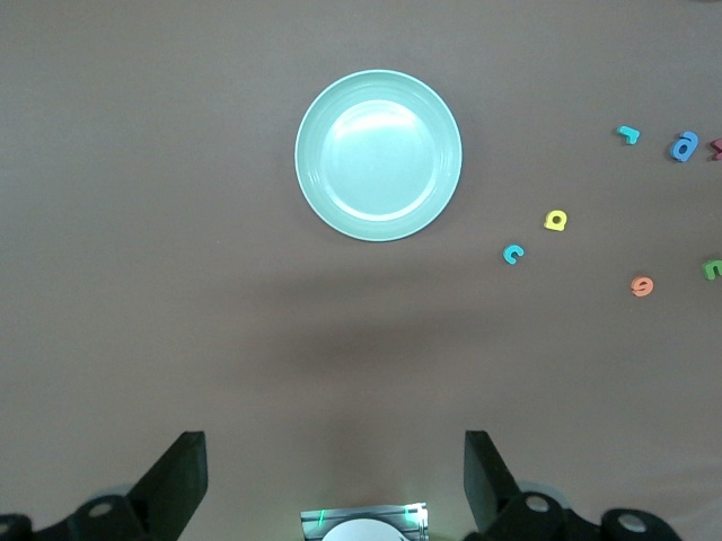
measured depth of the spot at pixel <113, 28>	0.503m
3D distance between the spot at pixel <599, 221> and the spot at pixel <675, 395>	0.285m
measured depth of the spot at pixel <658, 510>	0.664m
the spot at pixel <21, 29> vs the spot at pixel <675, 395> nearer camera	the spot at pixel <21, 29>
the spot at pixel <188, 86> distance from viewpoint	0.519m
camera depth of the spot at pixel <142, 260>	0.571m
